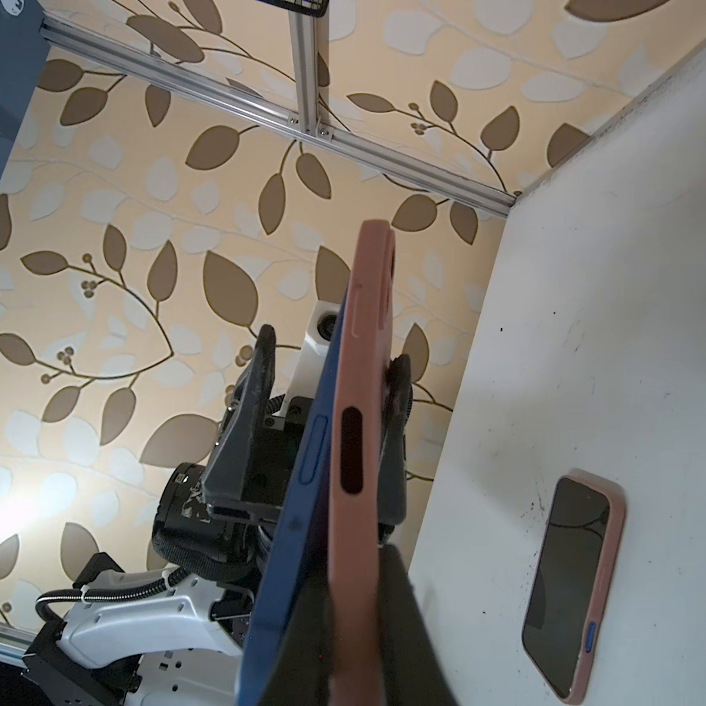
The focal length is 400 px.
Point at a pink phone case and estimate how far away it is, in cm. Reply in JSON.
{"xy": [366, 334], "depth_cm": 10.5}
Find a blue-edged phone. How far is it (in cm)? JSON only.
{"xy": [300, 535], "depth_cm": 8.4}
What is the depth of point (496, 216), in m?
0.827
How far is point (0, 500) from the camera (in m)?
0.731
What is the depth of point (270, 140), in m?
0.798
